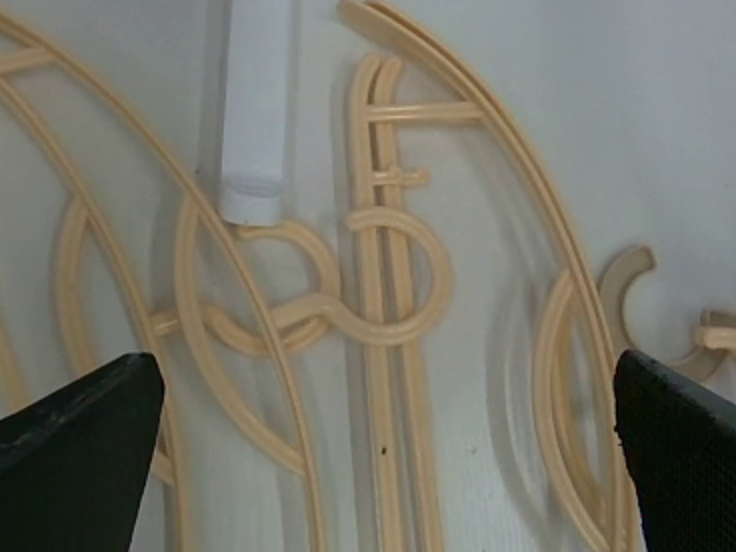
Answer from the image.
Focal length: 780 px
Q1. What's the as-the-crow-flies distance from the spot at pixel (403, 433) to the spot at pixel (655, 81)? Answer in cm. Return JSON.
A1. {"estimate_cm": 24.7}

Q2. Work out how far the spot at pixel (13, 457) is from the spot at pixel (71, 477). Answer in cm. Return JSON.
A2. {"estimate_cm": 1.7}

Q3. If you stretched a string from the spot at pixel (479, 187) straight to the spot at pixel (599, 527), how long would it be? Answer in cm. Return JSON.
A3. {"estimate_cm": 17.6}

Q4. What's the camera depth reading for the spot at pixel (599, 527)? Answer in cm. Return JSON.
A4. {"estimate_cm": 37.3}

